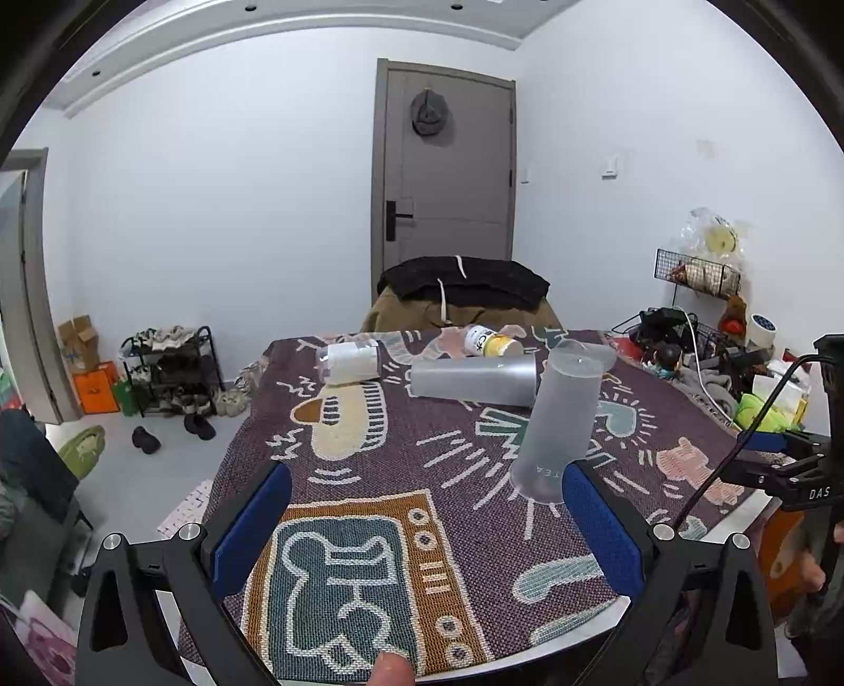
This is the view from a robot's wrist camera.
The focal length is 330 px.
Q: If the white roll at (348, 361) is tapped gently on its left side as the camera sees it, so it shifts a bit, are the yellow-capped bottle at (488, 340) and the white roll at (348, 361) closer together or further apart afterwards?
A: Closer together
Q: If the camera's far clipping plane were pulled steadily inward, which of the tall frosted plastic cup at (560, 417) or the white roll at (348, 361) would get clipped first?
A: The white roll
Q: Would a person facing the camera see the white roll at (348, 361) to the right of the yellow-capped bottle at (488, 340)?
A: Yes
